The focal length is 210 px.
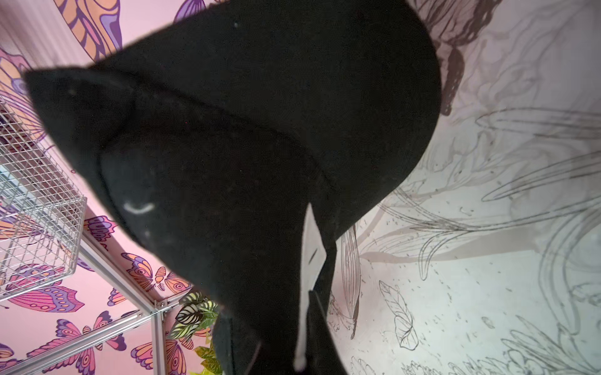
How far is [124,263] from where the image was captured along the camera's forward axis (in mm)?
555

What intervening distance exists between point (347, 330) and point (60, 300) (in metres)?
0.709

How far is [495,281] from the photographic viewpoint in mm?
126

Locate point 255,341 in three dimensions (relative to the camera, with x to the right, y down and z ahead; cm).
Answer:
(-1.2, 4.4, 6.3)

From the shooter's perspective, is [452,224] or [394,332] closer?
[452,224]

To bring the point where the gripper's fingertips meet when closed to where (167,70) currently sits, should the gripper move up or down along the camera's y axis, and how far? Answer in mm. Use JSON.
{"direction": "up", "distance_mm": 79}

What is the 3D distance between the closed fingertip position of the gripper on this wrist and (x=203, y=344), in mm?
783

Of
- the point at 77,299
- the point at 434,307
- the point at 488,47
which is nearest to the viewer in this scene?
the point at 488,47

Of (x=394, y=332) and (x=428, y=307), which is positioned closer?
(x=428, y=307)

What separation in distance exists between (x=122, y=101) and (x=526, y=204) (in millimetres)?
170

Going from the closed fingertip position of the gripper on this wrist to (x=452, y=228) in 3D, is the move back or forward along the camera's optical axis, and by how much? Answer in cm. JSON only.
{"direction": "forward", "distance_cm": 4.6}

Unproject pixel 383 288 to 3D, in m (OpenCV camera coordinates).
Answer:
(0.093, 0.102, 0.220)

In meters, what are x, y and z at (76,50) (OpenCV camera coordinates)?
(-0.304, -0.173, 0.292)

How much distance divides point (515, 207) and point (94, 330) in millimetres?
1007

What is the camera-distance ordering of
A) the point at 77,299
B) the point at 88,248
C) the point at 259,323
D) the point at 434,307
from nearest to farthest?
1. the point at 259,323
2. the point at 434,307
3. the point at 88,248
4. the point at 77,299

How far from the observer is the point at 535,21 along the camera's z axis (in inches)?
3.50

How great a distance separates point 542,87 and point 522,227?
0.208ft

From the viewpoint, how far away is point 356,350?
0.310 metres

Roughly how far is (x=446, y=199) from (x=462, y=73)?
0.232ft

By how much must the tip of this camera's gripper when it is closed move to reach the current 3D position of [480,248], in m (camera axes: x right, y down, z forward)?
(0.113, -0.014, 0.033)

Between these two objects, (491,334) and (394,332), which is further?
(394,332)

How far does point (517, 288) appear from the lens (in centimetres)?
11.8

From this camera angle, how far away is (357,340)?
0.300 metres

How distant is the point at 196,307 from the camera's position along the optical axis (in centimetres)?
52.6

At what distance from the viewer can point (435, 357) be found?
18.1 cm

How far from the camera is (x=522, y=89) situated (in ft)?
0.318

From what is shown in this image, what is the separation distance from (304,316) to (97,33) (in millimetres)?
425
